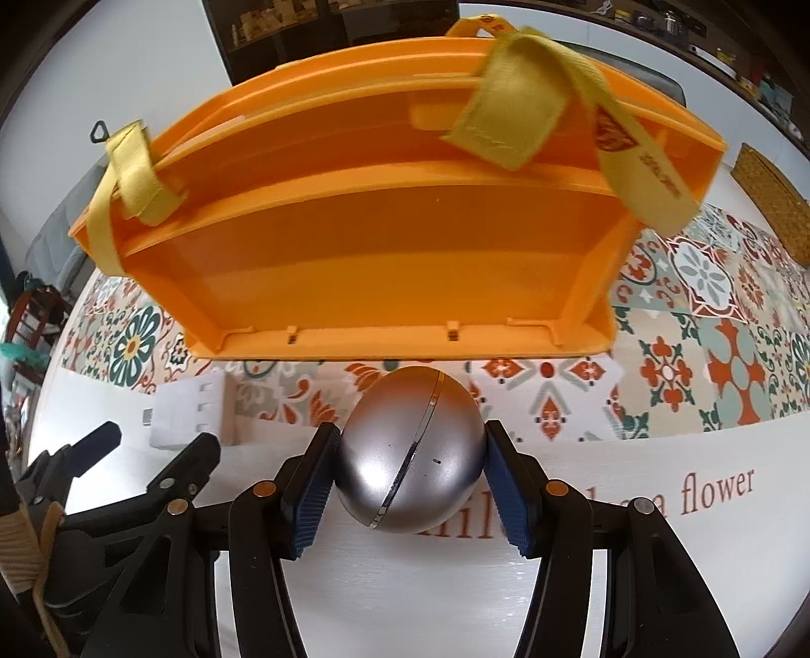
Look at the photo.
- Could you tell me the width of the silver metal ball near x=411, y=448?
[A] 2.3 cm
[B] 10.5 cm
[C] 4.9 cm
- [C]
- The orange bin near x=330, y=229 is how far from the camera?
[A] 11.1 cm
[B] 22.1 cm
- [A]
